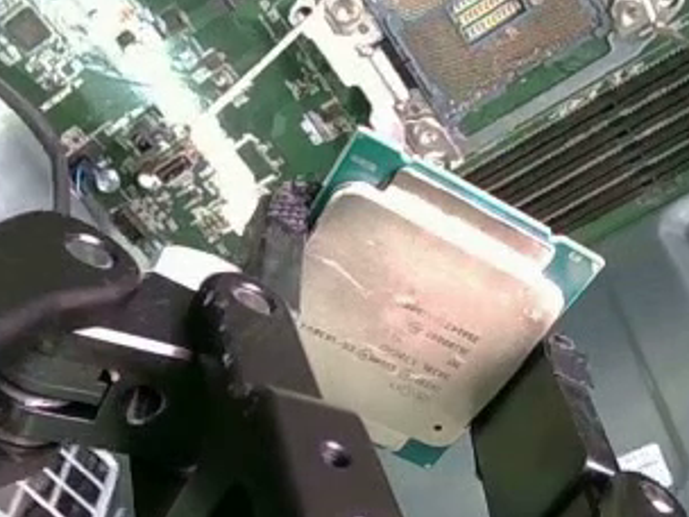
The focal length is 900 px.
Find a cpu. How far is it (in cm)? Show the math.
Location: (431, 329)
Edges: (304, 243), (518, 366)
Size in the image = √((518 - 304)² + (366 - 243)²) = 247 px
Actual size ≈ 4.3 cm
Depth = focal length × actual size / size in the image = 900 × 4.3 / 247 = 15.7 cm
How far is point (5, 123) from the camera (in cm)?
30.8
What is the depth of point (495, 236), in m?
0.148
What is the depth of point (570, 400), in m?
0.143
